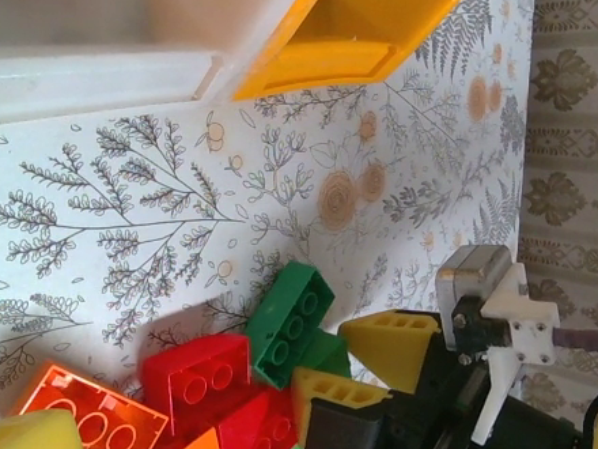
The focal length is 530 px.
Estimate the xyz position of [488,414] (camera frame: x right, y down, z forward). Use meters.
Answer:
(0.086, 0.086, 0.233)

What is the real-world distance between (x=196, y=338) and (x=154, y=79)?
0.129 meters

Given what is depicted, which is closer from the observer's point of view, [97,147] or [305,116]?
[97,147]

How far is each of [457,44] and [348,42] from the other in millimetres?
215

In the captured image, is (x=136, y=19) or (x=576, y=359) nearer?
(x=136, y=19)

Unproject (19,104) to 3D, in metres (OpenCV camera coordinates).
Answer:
(-0.080, -0.035, 0.157)

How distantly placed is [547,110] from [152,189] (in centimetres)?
53.4

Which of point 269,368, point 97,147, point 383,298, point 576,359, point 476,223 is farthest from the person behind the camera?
point 576,359

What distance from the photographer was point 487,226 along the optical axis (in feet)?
1.766

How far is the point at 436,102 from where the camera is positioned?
41.9 cm

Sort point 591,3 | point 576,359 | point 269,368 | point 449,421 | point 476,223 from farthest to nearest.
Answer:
point 576,359 > point 591,3 > point 476,223 > point 269,368 > point 449,421

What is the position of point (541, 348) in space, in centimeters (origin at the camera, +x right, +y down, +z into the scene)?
(9.7, 5.0, 20.4)

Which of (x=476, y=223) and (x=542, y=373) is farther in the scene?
(x=542, y=373)

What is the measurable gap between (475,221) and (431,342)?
0.820ft

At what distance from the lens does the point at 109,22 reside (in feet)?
0.686

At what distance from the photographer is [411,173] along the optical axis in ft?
1.331

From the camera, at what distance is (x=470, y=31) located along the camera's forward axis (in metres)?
0.447

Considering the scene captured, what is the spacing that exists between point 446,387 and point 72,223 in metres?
0.182

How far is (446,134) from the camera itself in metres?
0.440

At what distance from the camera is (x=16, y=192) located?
0.641 feet

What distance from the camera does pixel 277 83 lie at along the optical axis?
0.771 feet

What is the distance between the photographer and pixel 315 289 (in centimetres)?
30.7

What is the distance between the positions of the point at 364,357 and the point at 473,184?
9.62 inches
